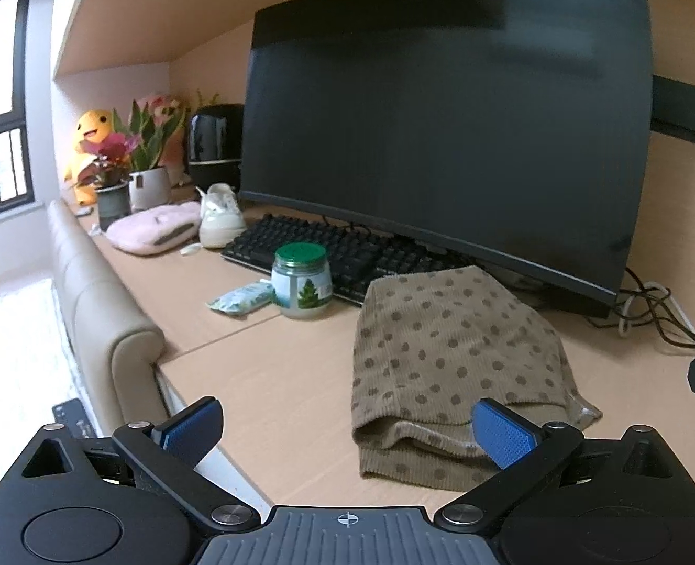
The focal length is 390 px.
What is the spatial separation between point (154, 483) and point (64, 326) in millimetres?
1232

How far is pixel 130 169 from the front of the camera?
92.4 cm

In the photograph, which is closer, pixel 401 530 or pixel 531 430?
pixel 401 530

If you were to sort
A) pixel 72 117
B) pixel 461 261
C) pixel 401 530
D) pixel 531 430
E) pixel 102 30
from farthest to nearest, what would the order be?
pixel 72 117 → pixel 102 30 → pixel 461 261 → pixel 531 430 → pixel 401 530

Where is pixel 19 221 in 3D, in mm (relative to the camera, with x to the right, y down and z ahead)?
(-1962, -407, 1726)

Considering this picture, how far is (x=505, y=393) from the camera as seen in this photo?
0.277 metres

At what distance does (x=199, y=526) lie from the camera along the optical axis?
0.057m

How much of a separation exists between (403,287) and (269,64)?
54.0 centimetres

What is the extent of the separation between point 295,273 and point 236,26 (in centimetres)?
101.8

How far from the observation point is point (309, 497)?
0.258 metres

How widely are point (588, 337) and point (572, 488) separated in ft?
1.618

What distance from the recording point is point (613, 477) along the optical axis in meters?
0.060

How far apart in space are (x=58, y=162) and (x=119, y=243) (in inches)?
40.15

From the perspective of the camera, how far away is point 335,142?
590mm

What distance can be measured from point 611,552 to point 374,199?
54.5 centimetres

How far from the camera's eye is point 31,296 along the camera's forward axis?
1168 mm

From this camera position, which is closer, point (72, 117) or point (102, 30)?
point (102, 30)

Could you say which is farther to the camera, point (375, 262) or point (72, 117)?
point (72, 117)

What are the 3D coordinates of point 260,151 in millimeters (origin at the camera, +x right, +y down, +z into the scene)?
(-169, -258, 725)

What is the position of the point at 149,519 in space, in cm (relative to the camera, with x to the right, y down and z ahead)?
(-3.5, 4.0, 5.2)

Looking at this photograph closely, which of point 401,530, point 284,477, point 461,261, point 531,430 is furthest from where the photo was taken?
point 461,261

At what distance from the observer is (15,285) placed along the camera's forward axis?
5.233 ft

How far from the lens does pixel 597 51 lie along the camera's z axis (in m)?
0.302
